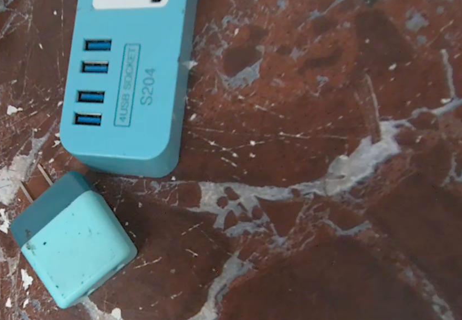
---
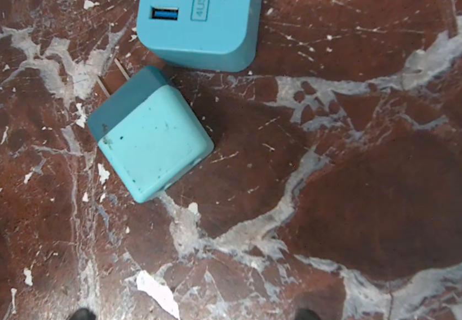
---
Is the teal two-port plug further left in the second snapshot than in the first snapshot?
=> no
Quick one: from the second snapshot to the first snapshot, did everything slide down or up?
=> down
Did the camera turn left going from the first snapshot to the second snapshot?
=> yes
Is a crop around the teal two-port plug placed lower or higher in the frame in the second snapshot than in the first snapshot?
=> higher
